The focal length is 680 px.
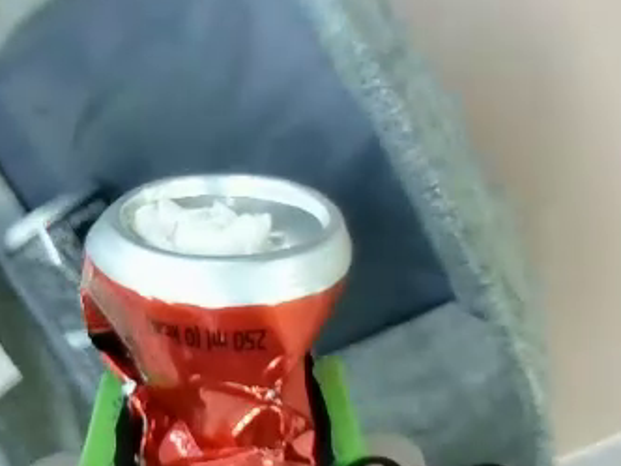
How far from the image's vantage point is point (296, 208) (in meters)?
0.130

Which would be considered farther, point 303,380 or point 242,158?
point 242,158

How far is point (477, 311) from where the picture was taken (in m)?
0.285

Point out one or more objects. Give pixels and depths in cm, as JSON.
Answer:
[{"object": "table", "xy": [612, 68], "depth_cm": 26.8}, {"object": "red can", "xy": [214, 407], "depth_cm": 12.0}]

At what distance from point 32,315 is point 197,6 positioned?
0.534 ft

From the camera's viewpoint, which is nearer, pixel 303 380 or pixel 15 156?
pixel 303 380

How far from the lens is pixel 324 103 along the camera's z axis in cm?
28.0

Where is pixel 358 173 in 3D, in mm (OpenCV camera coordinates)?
(20, -25, 288)

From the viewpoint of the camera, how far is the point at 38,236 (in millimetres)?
262

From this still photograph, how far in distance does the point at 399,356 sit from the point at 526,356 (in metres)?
0.108

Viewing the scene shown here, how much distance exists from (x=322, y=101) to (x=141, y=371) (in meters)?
0.182

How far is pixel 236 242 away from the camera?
11.6 centimetres

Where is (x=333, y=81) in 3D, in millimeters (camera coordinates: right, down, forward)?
(11, -62, 276)

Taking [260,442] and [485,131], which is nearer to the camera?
[260,442]

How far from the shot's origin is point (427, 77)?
0.912 feet

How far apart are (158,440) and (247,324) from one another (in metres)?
0.033

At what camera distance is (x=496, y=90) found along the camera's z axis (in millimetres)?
277

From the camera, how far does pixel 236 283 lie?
4.20 inches
